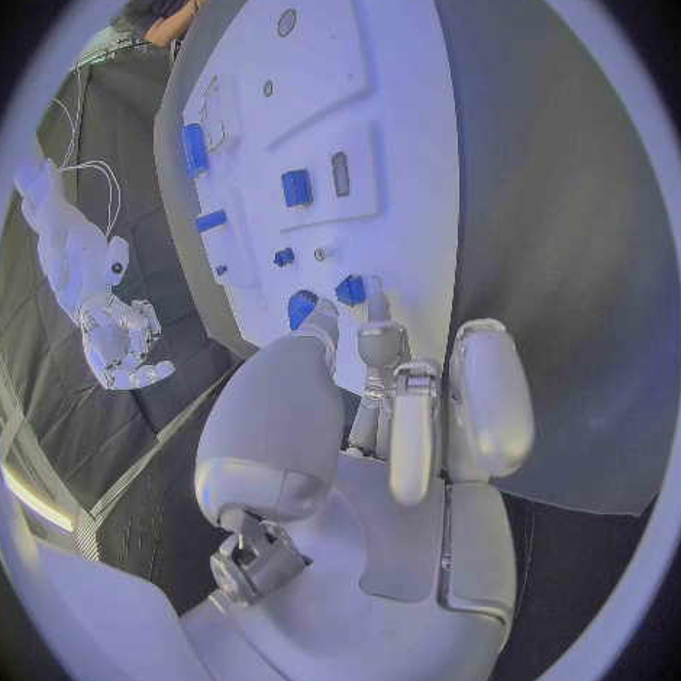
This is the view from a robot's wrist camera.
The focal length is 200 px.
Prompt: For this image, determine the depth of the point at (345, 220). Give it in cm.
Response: 14.5 cm

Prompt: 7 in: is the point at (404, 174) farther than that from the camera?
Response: no

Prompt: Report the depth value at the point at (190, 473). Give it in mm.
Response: 655 mm

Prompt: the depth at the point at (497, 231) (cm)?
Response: 9.5 cm

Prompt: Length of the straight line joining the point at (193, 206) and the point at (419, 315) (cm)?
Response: 44.0 cm

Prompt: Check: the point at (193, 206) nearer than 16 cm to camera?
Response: no

